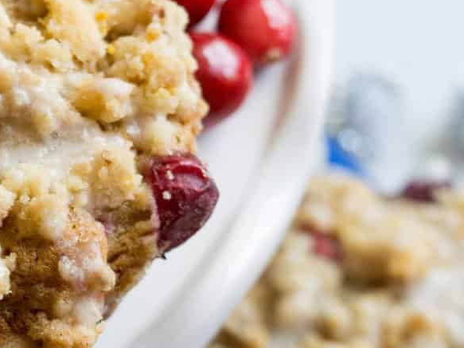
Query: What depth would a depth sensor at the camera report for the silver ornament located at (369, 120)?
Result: 510 millimeters
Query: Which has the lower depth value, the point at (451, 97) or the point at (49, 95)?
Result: the point at (49, 95)
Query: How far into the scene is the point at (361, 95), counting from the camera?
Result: 510 millimeters
